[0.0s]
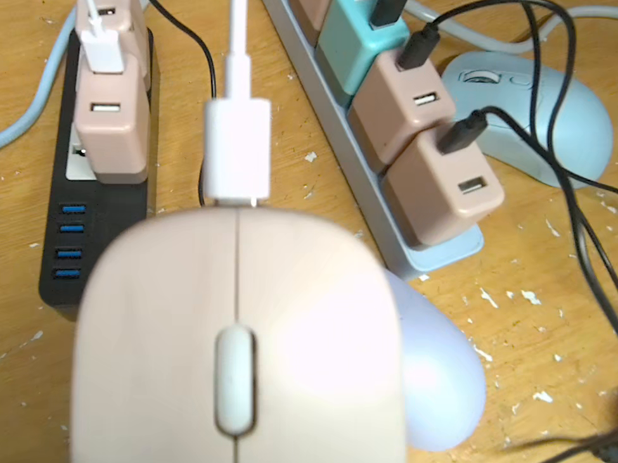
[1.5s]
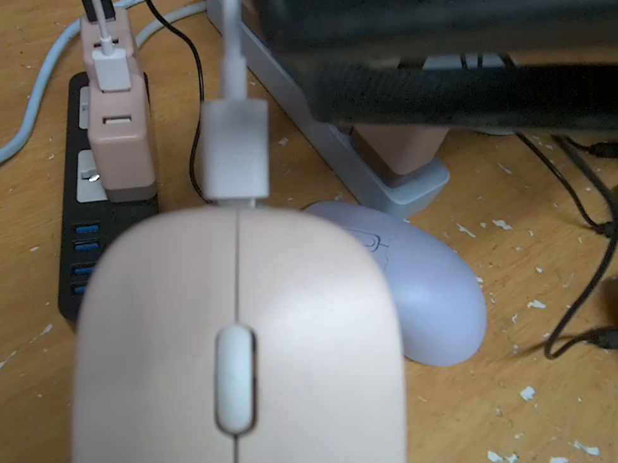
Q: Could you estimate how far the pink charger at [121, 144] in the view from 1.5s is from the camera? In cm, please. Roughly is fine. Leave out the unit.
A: 17
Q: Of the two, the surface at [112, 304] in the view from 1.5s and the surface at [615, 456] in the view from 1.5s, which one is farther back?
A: surface at [615, 456] in the view from 1.5s
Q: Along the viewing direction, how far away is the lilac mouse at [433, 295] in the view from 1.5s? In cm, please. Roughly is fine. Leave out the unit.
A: 21
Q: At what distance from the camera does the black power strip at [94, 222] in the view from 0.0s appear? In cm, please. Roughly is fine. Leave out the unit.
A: 19
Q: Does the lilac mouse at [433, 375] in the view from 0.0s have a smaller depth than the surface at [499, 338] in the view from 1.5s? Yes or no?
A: yes
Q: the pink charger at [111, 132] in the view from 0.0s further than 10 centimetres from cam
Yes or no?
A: yes
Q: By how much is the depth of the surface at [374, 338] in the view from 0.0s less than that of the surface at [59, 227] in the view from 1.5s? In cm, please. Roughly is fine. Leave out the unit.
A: 15
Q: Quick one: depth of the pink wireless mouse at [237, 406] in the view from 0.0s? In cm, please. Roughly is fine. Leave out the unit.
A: 6
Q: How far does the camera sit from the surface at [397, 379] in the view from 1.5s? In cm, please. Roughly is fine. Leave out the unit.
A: 7
